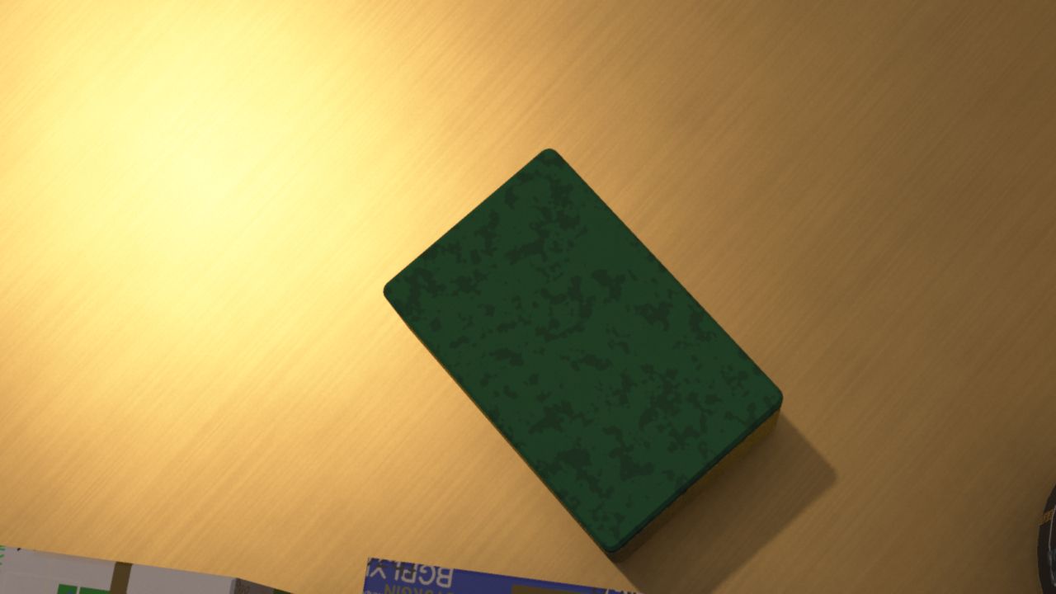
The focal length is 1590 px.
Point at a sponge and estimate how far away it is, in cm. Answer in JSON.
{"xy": [586, 354], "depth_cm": 39.0}
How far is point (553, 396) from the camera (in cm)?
38.9
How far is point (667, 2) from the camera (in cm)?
45.1
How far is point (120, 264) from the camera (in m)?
0.449
